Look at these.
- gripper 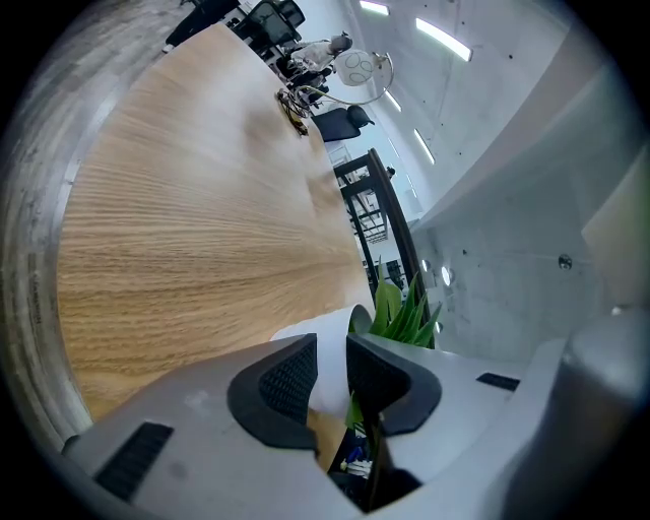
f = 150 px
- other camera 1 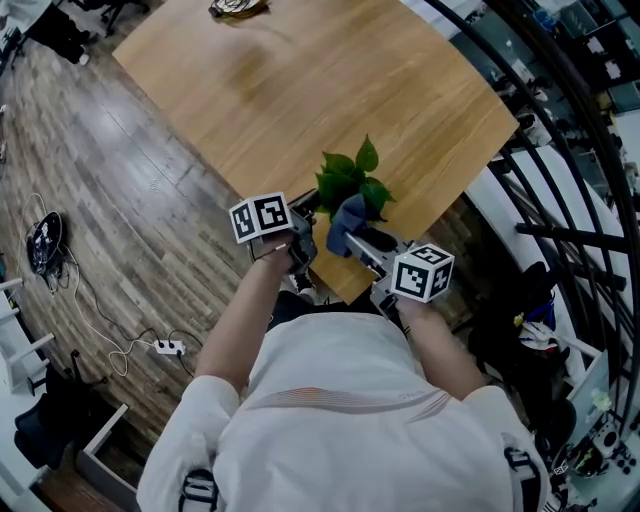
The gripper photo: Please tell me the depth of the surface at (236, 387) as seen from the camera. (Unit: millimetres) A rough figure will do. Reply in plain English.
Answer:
The surface at (236, 387) appears at a camera distance of 47 mm.
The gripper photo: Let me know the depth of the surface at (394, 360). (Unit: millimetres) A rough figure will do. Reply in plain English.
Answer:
Seen from the camera, the surface at (394, 360) lies at a depth of 67 mm.
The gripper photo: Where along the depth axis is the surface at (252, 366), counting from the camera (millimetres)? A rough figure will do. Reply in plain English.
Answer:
The depth of the surface at (252, 366) is 62 mm.
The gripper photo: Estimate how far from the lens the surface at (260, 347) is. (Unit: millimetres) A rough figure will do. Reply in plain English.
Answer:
Judging by eye, the surface at (260, 347) is 81 mm from the camera.
